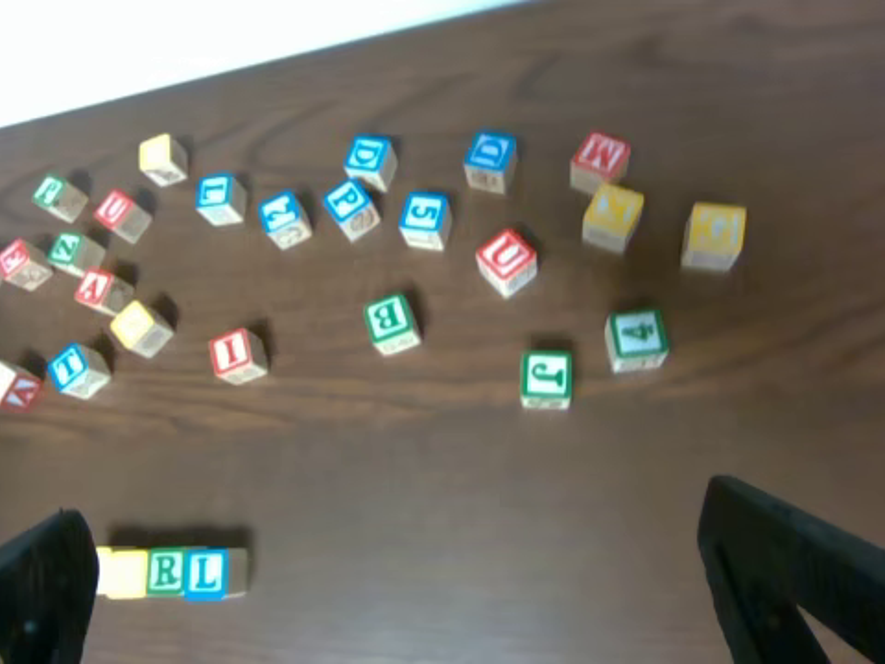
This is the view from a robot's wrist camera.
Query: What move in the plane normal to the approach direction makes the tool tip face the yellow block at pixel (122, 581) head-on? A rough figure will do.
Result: left: 176 mm, then down: 255 mm
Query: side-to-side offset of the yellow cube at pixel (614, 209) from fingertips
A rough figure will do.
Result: right: 155 mm
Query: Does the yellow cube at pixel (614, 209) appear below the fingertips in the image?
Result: no
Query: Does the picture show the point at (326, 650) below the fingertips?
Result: yes
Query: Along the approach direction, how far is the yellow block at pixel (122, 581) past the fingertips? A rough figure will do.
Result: approximately 225 mm
